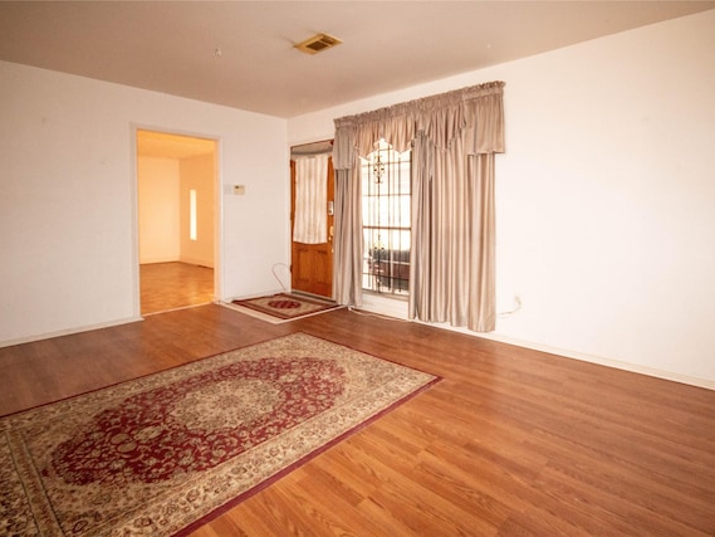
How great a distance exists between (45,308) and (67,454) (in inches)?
109

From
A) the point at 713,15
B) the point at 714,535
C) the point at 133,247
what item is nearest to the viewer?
the point at 714,535

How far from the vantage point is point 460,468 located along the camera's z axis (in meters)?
2.02

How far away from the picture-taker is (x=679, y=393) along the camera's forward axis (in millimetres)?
2820

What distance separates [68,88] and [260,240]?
9.43 feet

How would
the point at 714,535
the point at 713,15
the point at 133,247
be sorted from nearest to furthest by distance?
the point at 714,535
the point at 713,15
the point at 133,247

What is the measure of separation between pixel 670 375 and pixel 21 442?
4.45 metres

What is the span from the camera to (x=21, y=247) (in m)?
4.13

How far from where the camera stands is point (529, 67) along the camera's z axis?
12.0ft

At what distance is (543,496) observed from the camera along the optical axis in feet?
5.93

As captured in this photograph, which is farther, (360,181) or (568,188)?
(360,181)

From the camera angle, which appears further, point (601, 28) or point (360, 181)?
point (360, 181)

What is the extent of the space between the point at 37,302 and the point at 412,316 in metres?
4.00

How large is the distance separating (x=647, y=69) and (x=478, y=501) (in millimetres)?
3383

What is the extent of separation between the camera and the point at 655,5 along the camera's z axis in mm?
2692

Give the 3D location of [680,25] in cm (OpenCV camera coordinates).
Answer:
(243, -182, 286)

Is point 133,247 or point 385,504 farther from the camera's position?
point 133,247

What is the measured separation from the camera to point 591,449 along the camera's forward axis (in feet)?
7.09

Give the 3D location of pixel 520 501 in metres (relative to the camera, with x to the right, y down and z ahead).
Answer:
(0.75, 1.07, 1.78)

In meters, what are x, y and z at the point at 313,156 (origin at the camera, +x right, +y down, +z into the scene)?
(-0.66, -1.71, 6.06)

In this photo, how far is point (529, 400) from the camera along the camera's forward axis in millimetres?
2745

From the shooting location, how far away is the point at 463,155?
13.4ft

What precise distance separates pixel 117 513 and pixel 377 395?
1.62 meters
